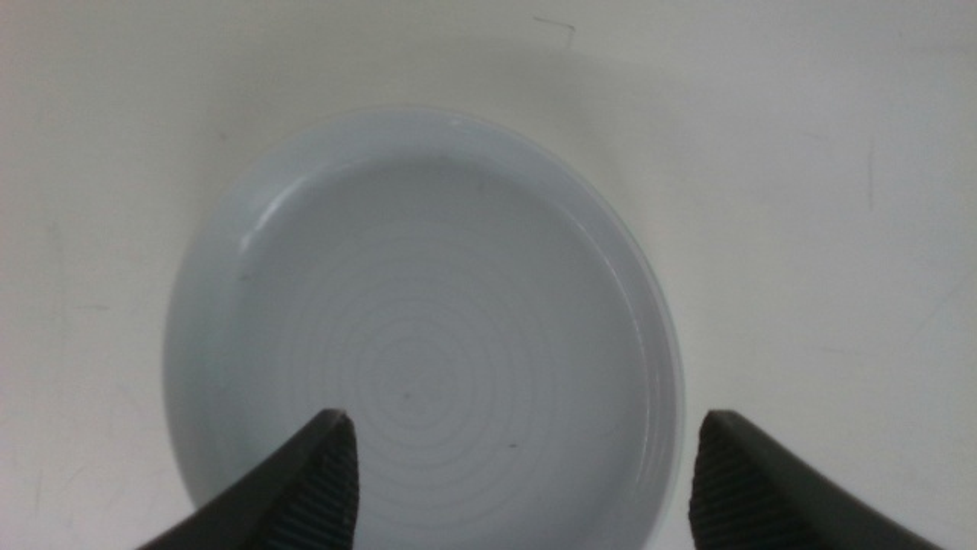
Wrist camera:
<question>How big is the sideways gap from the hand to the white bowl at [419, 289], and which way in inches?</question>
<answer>Roughly 1.2 in left for the white bowl.</answer>
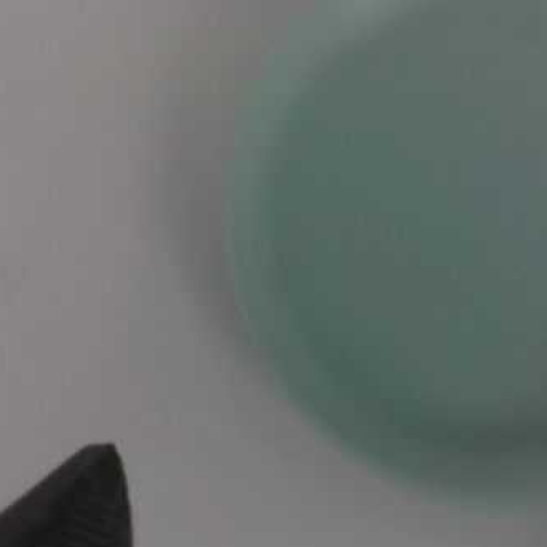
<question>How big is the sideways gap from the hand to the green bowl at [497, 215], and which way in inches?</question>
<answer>Roughly 2.1 in right for the green bowl.</answer>
